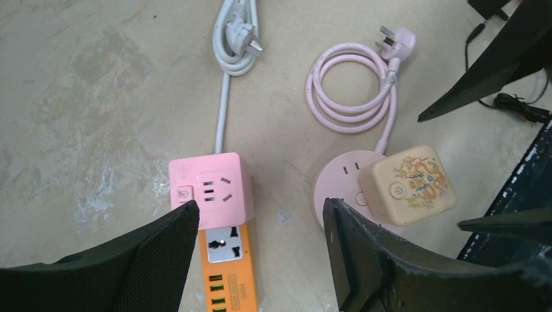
Horizontal centring check: should the cream cube socket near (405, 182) move left or right, with the camera held still?
(A) right
(B) left
Answer: (B) left
left or right: which way does the cream cube socket go to reach the orange power strip?
(A) left
(B) right
Answer: (A) left
